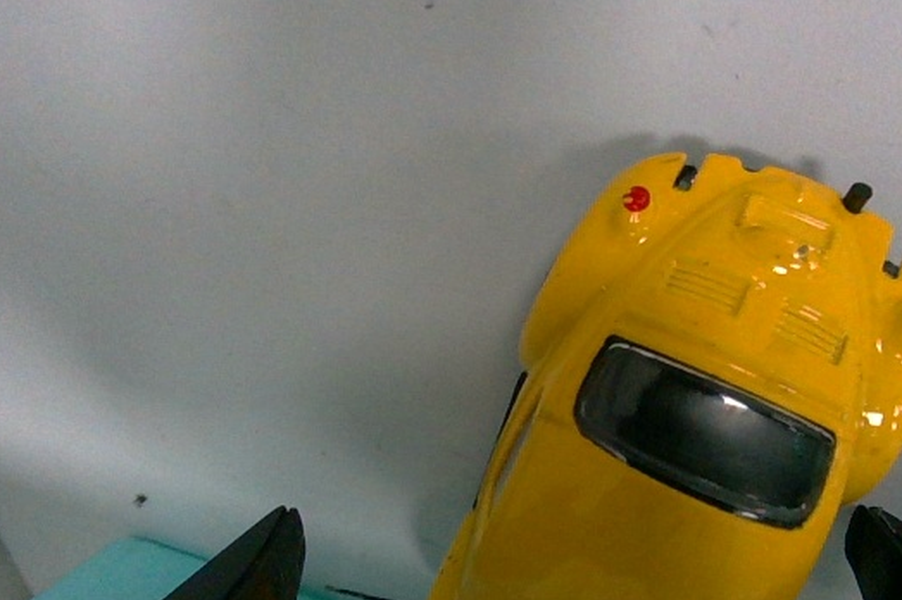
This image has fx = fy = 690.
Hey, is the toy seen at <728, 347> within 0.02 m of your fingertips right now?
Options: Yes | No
No
